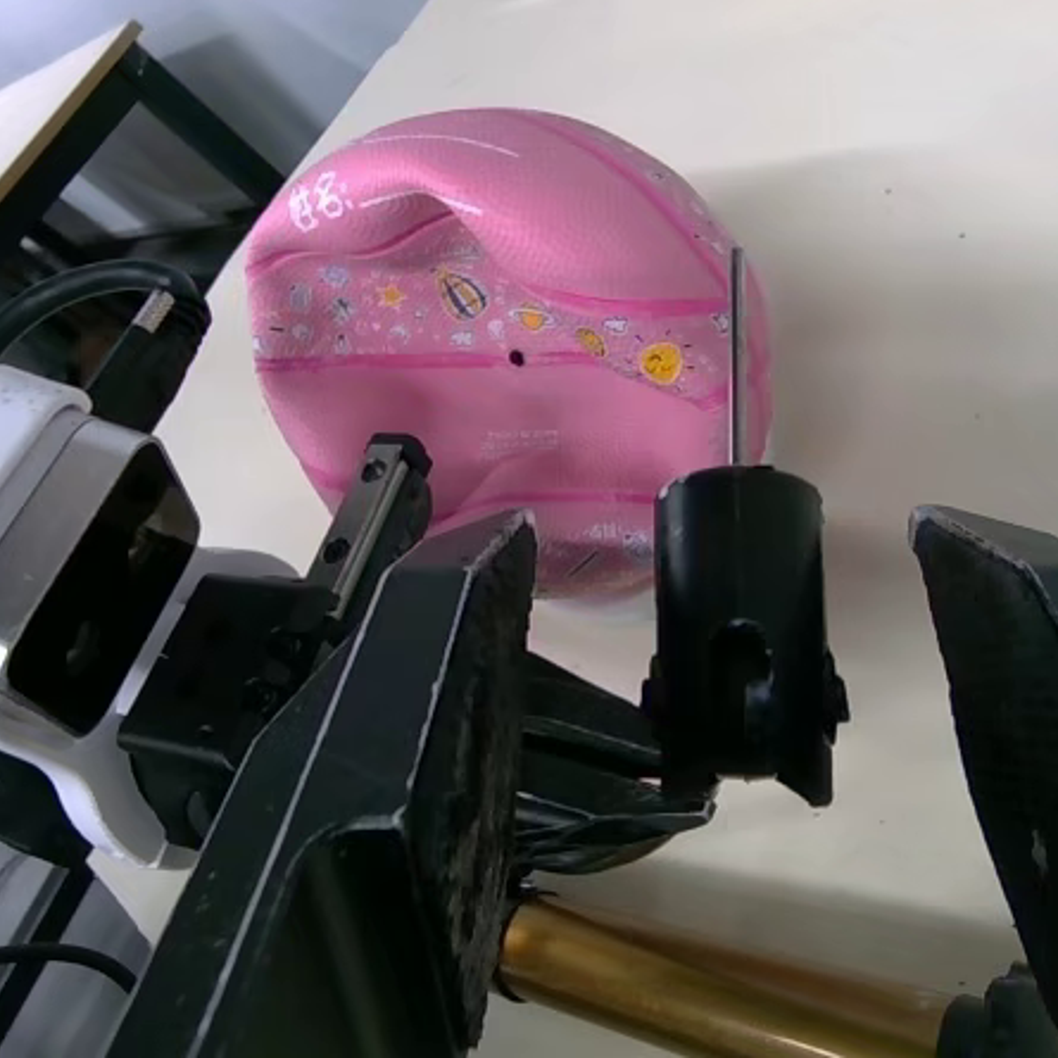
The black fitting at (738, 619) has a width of 19 mm.
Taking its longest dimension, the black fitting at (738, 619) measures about 33 mm.
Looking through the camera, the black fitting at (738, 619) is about 97 mm away.
